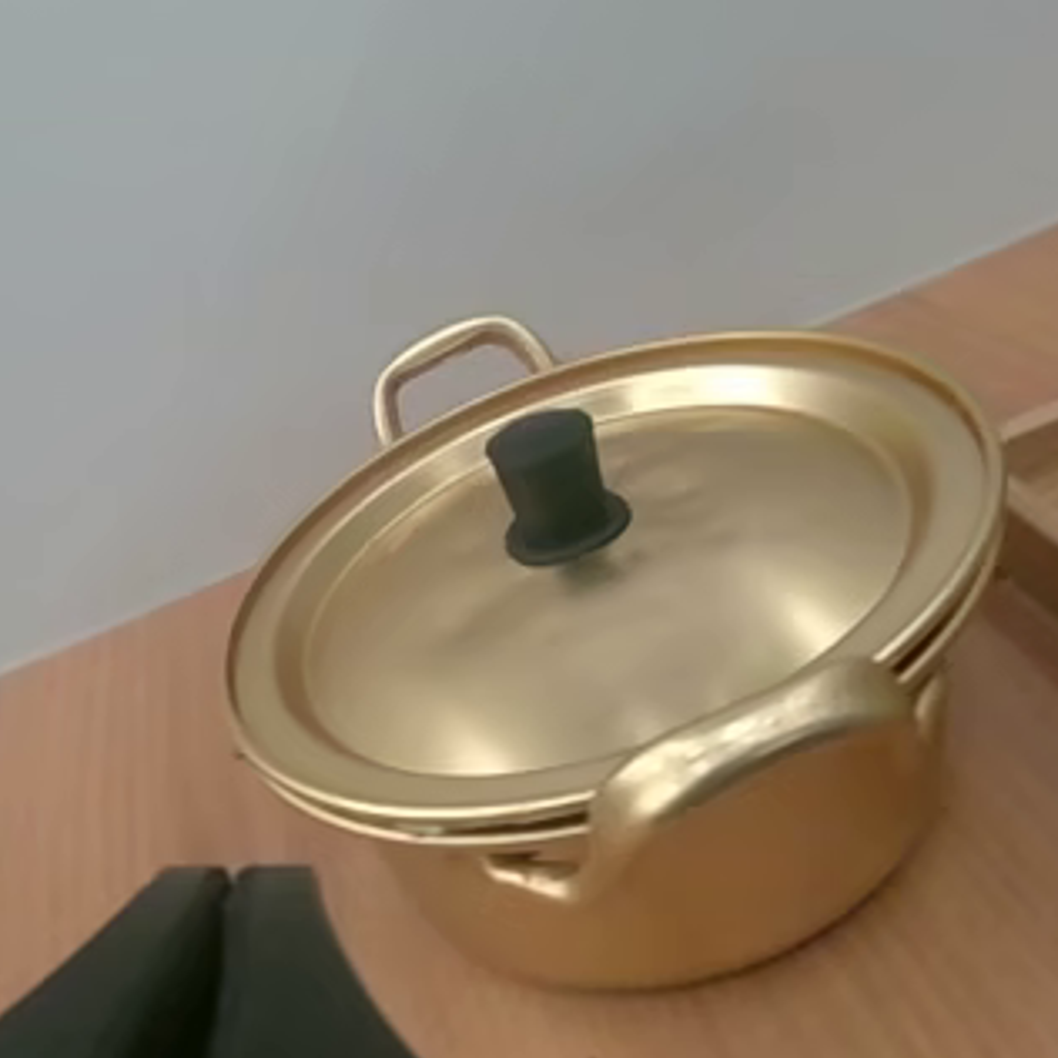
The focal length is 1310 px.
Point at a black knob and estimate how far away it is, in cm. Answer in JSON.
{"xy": [547, 487], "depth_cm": 26.7}
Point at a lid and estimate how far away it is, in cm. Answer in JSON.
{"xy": [611, 560], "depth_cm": 26.5}
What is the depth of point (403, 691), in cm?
26.9
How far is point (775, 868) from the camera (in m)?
0.239
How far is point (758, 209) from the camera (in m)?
0.464
